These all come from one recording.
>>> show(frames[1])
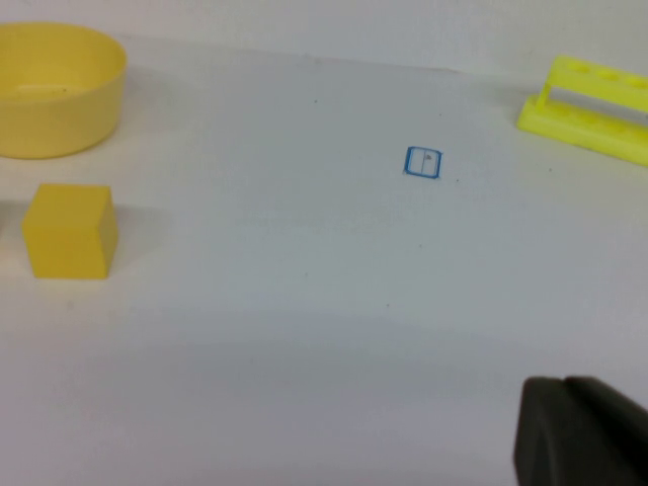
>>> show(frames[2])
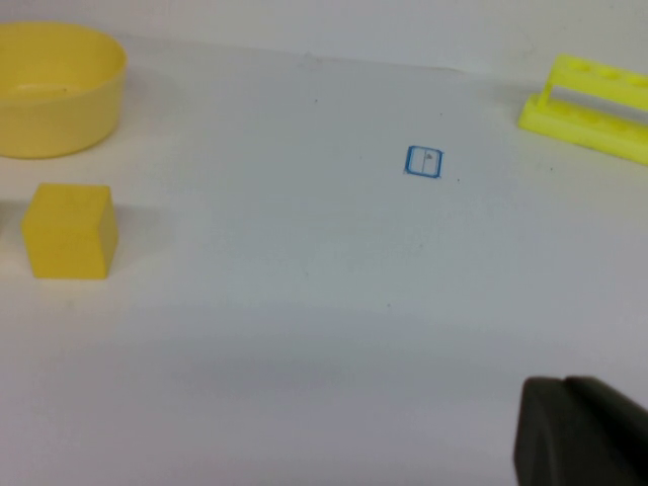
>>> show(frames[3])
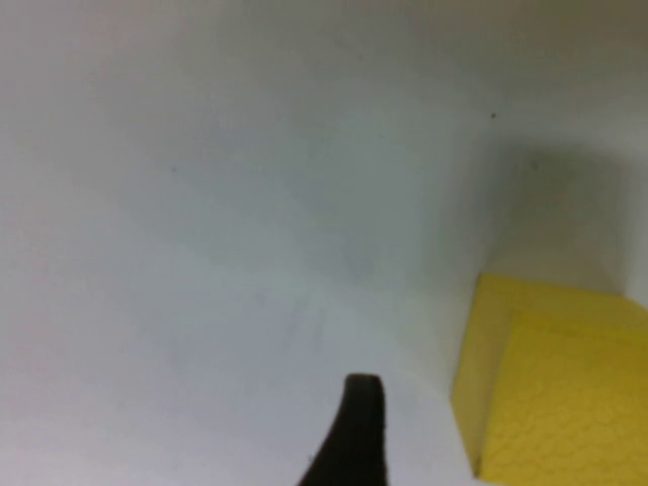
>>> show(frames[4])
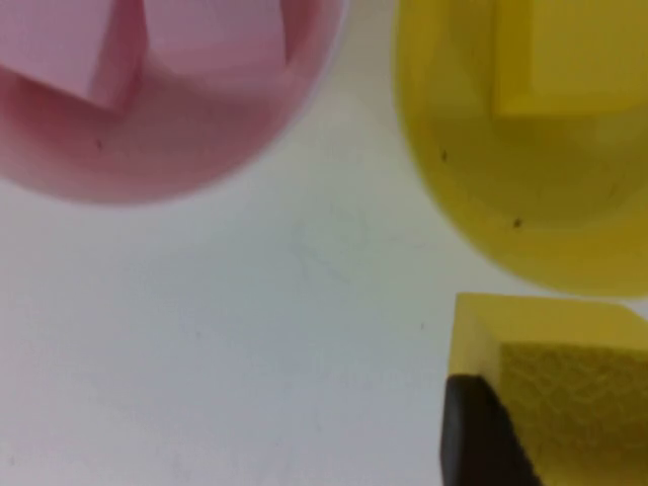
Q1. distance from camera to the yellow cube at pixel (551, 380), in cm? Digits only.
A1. 11

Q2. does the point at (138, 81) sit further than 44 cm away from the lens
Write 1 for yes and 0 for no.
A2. 0

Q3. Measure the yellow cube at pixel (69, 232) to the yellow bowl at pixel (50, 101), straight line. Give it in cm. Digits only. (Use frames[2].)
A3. 11

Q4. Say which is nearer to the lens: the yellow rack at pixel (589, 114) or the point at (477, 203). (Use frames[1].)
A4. point at (477, 203)

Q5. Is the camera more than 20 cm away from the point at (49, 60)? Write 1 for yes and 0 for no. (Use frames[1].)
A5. 1

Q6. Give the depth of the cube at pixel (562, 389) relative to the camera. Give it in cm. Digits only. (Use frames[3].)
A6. 12

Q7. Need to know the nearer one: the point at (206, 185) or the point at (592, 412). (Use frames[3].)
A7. point at (592, 412)

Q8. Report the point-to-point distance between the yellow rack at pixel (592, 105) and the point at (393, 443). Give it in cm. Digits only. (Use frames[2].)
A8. 38

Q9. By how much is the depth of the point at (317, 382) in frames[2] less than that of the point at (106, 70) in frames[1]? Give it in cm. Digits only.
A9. 15

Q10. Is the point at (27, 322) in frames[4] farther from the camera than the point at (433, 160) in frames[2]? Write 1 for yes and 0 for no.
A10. 0

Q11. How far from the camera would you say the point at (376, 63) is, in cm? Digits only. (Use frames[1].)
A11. 57

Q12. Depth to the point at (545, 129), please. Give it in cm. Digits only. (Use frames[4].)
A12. 21

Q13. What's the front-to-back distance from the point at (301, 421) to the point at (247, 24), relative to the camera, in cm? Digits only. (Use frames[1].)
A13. 27

